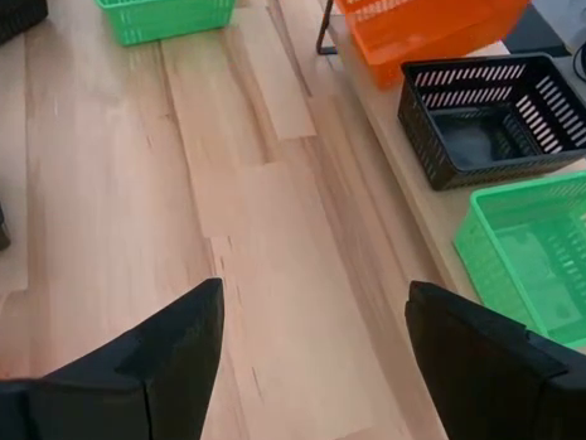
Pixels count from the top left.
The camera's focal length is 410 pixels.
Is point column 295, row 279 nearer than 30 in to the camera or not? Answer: yes
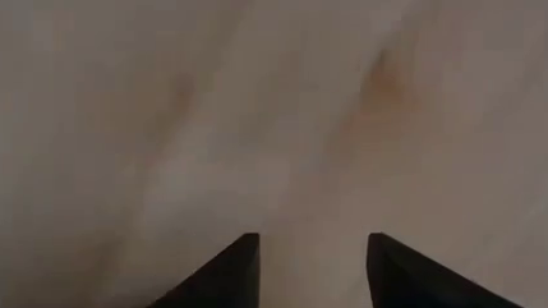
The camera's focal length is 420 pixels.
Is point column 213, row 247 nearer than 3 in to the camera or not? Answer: no
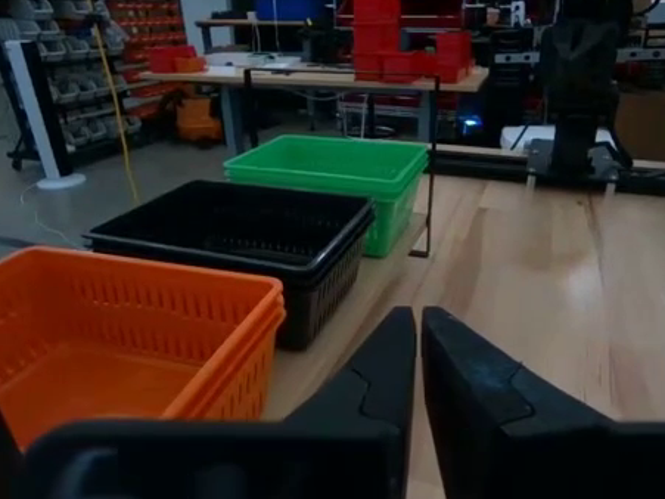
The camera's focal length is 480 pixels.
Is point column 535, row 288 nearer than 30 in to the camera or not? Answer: yes
